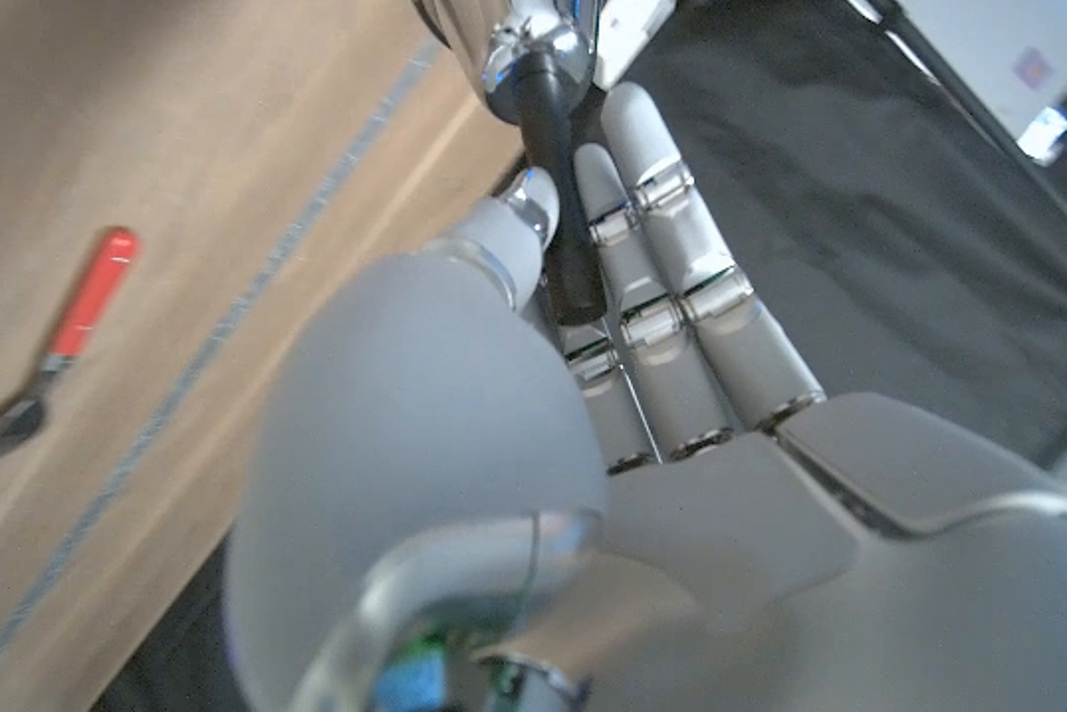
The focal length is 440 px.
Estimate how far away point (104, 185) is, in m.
0.252
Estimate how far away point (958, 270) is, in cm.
56.0
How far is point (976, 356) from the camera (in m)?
0.551
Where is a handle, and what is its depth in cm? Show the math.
Position in the image: (118, 248)
Opposite edges: (59, 354), (127, 231)
Size in the image = √((127 − 59)² + (354 − 231)²) = 141 px
Real size ≈ 9.0 cm
Distance from the camera = focal length × real size / size in the image = 440 × 9.0 / 141 = 28.1 cm
